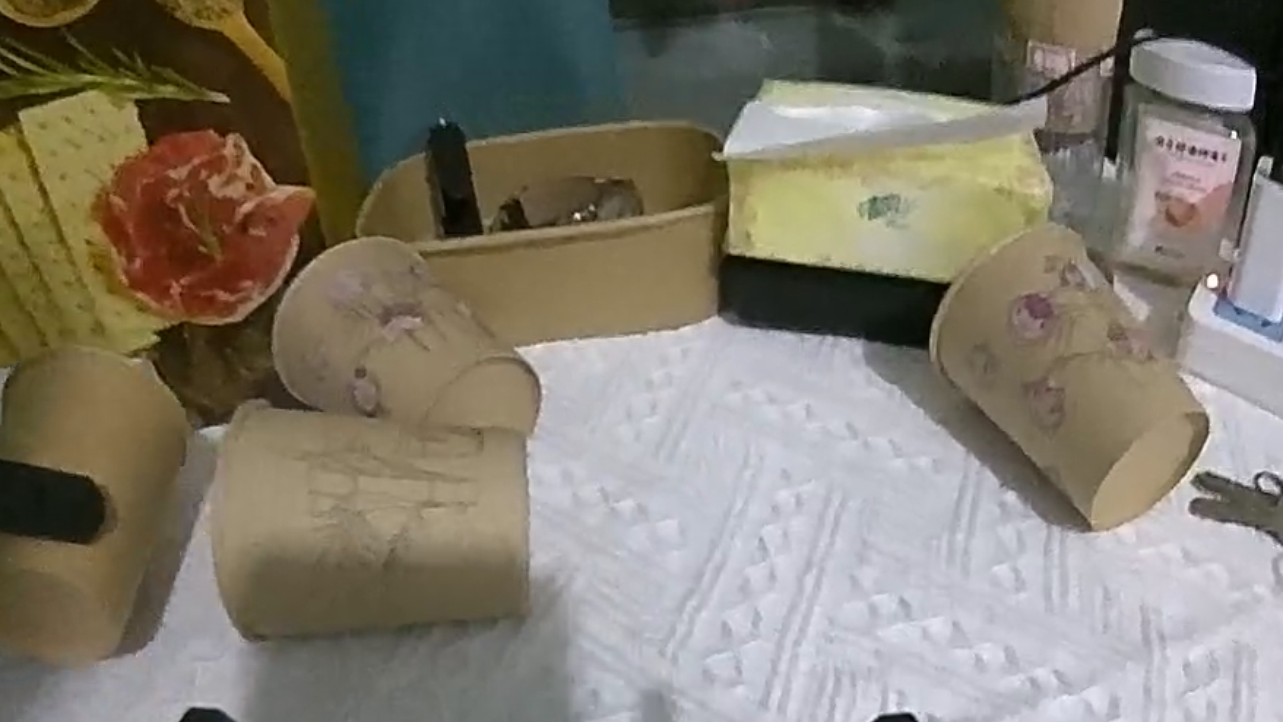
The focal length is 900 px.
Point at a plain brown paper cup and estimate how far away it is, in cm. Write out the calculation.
Location: (339, 521)
Opposite edges: (212, 520), (528, 520)
Size in pixels = 528 - 212 = 316 px
Real size ≈ 8.5 cm
Depth = focal length * real size / size in pixels = 900 * 8.5 / 316 = 24.2 cm
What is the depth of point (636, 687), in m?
0.242
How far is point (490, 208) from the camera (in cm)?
42.1
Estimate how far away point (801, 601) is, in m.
0.255
